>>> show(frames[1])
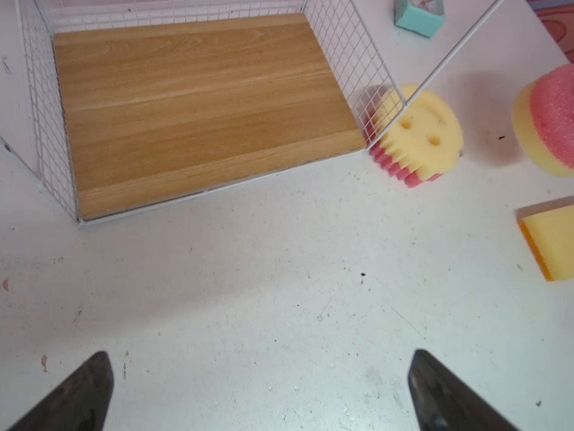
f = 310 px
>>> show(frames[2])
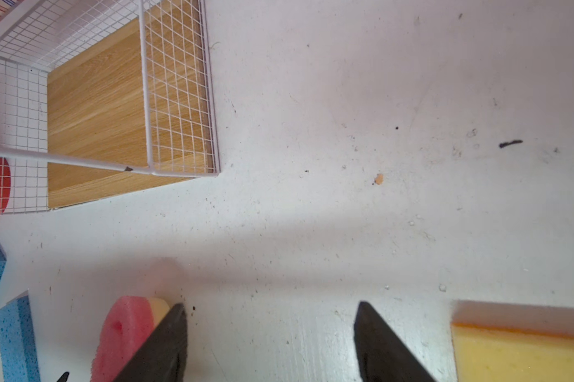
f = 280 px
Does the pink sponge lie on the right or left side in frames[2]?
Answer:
left
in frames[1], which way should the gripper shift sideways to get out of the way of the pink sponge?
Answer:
left
